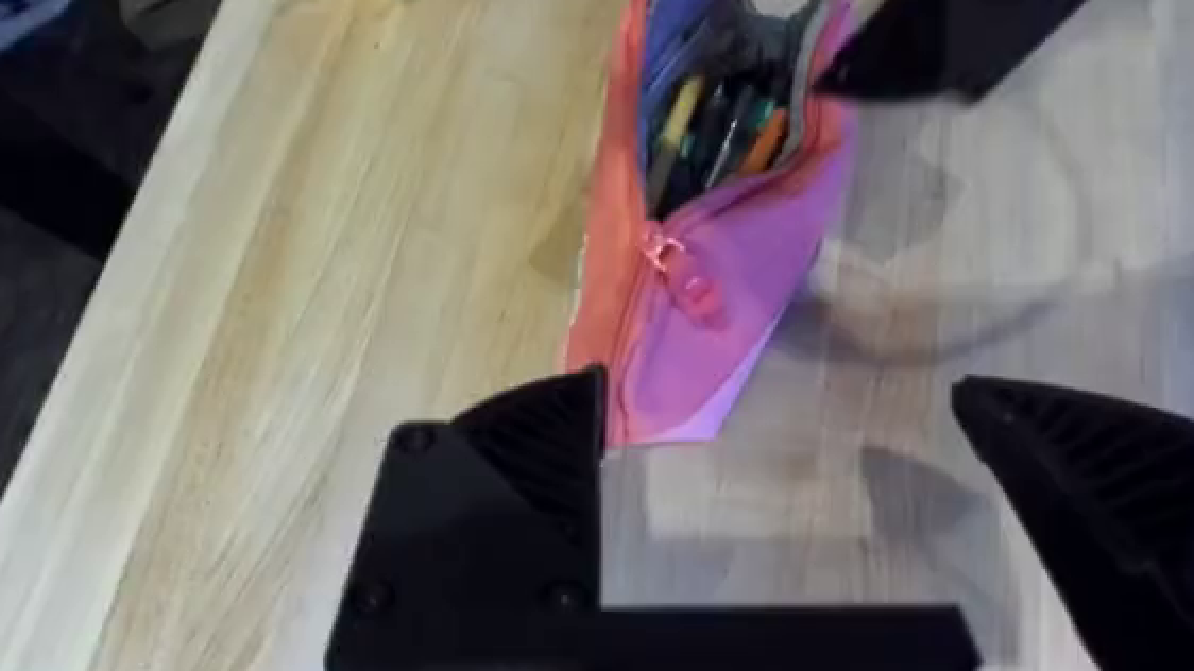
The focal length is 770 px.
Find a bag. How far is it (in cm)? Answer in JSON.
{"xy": [693, 274], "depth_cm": 30.1}
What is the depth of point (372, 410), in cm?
38.7
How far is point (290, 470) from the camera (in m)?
0.384
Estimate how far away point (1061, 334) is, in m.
0.343
